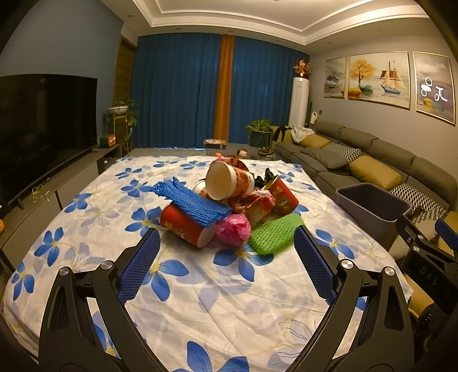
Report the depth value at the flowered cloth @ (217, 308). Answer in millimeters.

The flowered cloth @ (217, 308) is at a depth of 183 mm.

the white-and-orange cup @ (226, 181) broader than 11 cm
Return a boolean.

false

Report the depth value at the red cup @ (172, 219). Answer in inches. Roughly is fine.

The range from the camera to the red cup @ (172, 219) is 11 in.

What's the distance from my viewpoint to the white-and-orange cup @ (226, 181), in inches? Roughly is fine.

The white-and-orange cup @ (226, 181) has a depth from the camera of 12 in.

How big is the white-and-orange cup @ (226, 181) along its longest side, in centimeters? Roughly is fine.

The physical length of the white-and-orange cup @ (226, 181) comes to roughly 10 cm.

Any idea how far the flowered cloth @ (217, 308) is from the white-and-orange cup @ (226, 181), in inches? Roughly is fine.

The white-and-orange cup @ (226, 181) lies at a distance from the flowered cloth @ (217, 308) of about 8 in.

